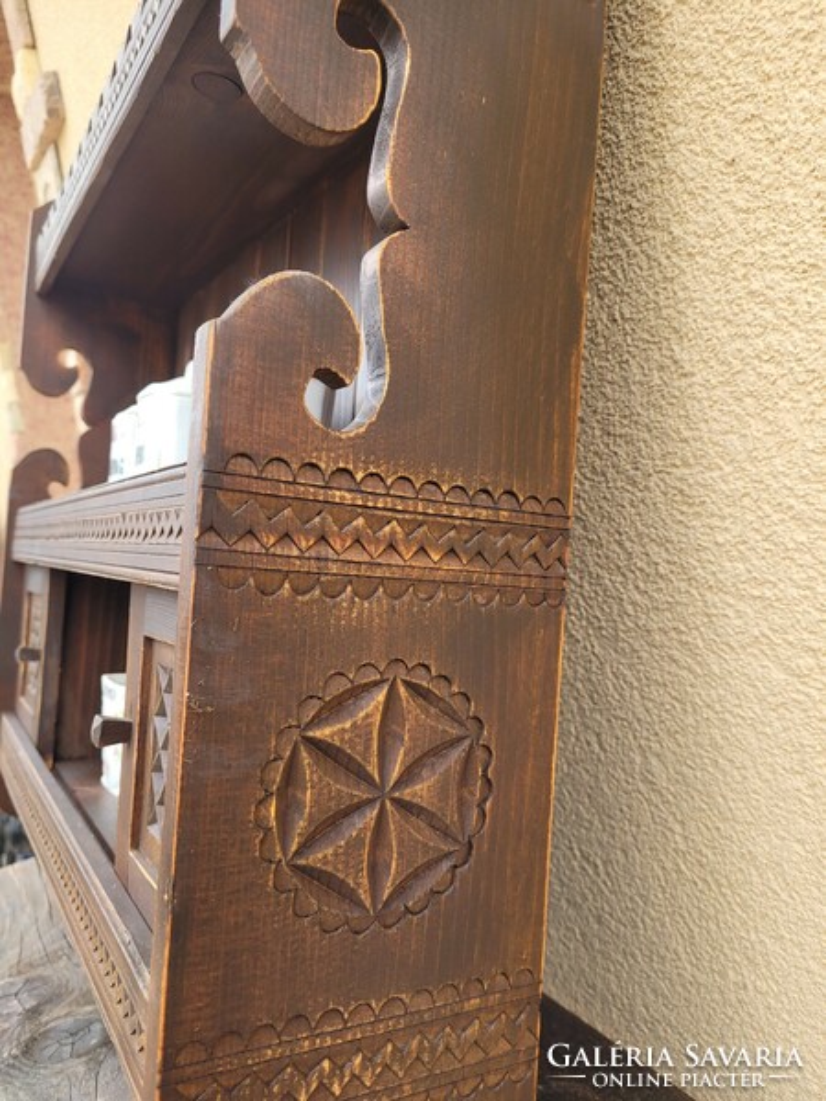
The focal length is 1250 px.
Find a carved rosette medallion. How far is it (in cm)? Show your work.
Pixel: (375, 797)
Edge pixels: (322, 927), (430, 672)
Span in pixels = sqrt((430 - 322)**2 + (927 - 672)**2) = 277 px
Real span ~ 12.0 cm
Depth = focal length * real span / span in pixels = 1250 * 12.0 / 277 = 54.2 cm
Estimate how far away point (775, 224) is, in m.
0.621
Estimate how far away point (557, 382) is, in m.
0.589
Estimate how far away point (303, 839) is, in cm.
52.1
